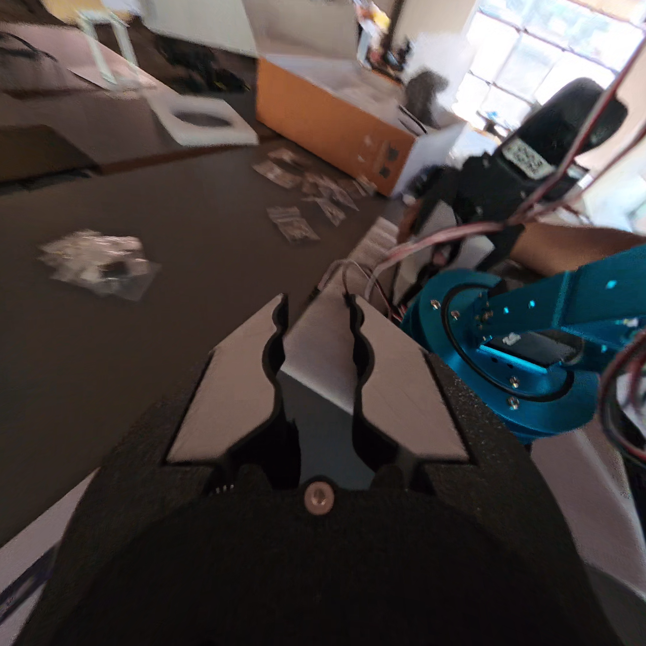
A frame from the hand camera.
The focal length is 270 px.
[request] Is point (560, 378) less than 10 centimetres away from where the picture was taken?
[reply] no
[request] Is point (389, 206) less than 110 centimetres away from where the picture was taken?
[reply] yes
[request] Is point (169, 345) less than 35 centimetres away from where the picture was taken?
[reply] yes
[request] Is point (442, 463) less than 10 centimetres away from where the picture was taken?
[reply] yes
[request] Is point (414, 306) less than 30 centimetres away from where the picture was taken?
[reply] yes
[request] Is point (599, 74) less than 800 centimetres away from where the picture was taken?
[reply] yes
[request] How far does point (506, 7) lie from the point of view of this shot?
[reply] It's 410.4 centimetres away.
